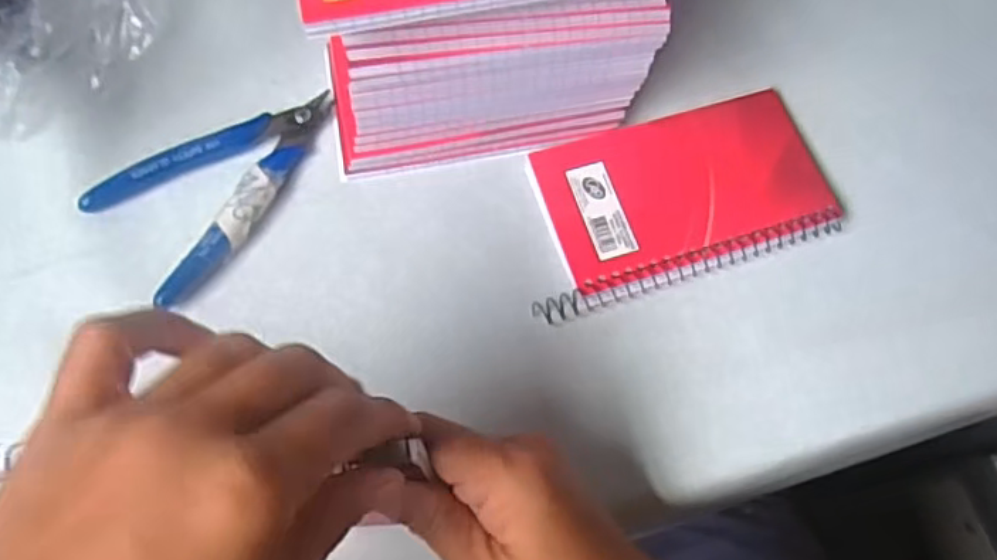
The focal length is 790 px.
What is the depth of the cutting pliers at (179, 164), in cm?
36.8
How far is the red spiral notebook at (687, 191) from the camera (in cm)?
37.7
